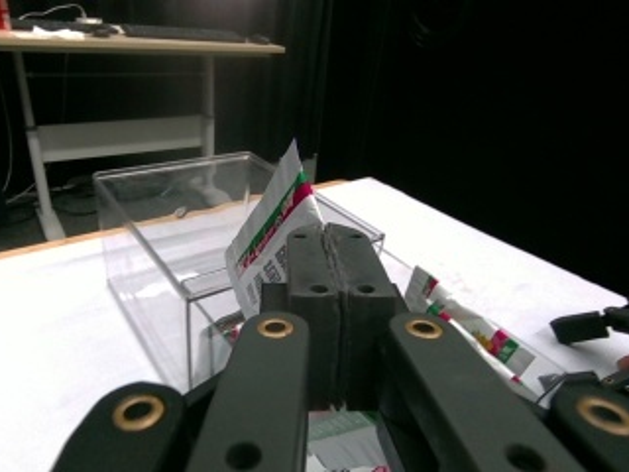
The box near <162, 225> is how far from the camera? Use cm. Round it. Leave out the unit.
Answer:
39
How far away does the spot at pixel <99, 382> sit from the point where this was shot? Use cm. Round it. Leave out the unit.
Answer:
29
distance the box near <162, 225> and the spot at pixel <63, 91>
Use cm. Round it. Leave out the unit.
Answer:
161
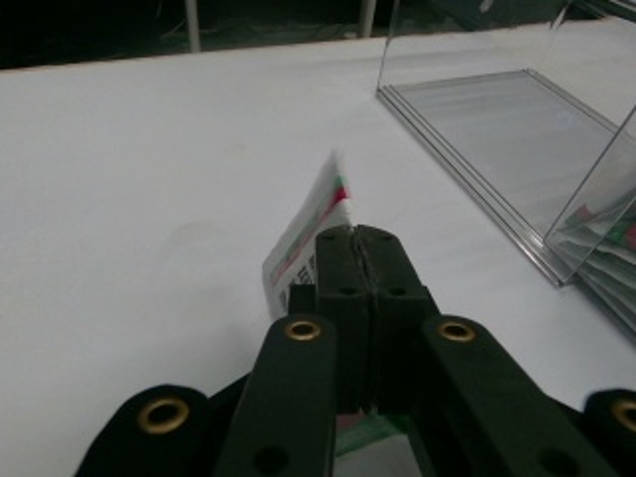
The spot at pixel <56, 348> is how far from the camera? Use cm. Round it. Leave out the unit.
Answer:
16
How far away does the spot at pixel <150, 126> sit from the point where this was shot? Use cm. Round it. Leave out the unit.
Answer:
26
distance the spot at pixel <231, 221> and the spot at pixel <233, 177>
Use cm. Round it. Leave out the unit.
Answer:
3
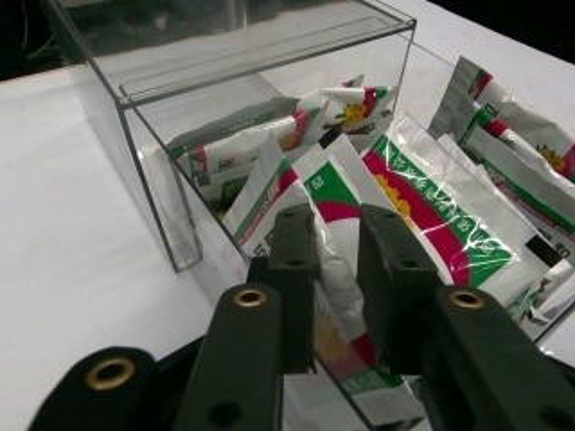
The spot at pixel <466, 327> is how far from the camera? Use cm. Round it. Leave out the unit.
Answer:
6
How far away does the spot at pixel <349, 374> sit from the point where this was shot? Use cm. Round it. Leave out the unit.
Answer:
10
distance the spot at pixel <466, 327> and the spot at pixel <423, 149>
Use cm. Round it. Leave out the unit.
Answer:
8
